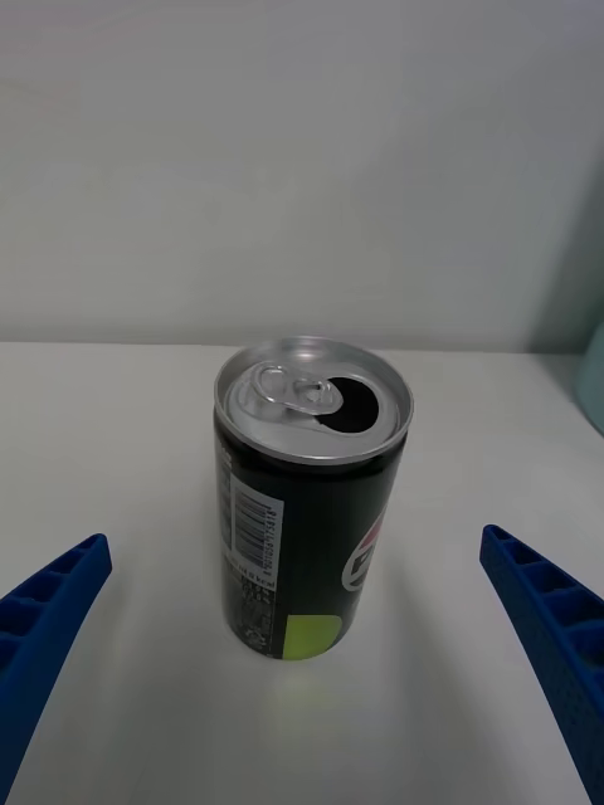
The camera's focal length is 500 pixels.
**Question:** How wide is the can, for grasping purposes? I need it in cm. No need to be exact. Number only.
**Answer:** 5

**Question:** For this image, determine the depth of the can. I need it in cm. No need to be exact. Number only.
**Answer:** 12

